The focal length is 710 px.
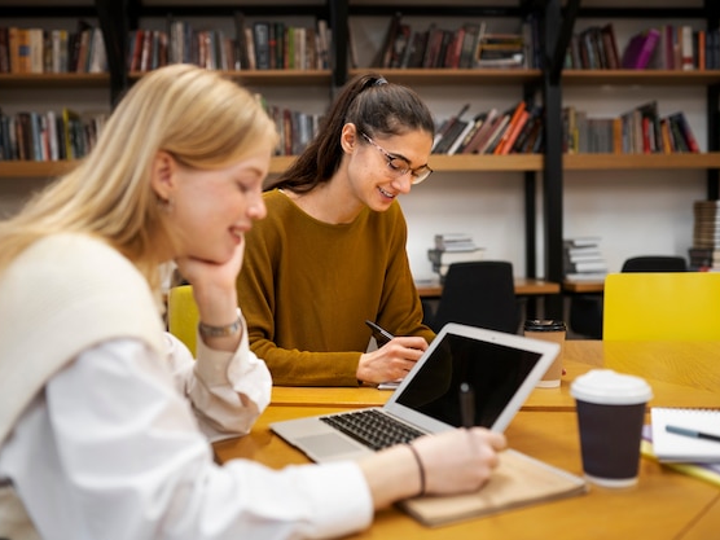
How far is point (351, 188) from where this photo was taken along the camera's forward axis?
1.82m

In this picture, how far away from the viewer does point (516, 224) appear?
4.48m

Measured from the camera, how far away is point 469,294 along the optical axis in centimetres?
339

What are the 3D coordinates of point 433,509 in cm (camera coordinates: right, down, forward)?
(8, 27, 80)

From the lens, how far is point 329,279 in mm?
1849

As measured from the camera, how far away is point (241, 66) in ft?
12.9

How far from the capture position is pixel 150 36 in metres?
3.92

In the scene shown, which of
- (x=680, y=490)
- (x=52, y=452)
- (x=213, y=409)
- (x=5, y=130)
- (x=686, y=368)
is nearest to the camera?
(x=52, y=452)

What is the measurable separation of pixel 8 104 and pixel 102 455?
4.08m

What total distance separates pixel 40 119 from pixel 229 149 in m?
3.46

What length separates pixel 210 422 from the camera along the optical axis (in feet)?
3.75

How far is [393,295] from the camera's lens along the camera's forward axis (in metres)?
1.94

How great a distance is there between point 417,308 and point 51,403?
53.6 inches

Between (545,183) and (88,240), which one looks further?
(545,183)

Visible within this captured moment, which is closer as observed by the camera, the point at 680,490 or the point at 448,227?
the point at 680,490

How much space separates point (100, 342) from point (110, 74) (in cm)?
350

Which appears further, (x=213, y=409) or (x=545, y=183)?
(x=545, y=183)

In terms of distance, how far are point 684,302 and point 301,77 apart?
245 cm

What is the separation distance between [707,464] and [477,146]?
3282 millimetres

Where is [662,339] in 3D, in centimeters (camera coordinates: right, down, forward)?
(95, 22, 225)

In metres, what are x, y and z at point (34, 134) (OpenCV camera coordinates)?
(-1.79, -0.75, 3.89)

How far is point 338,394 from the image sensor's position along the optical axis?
1.44 metres

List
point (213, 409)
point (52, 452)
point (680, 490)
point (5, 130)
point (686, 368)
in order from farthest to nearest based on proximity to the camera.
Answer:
1. point (5, 130)
2. point (686, 368)
3. point (213, 409)
4. point (680, 490)
5. point (52, 452)
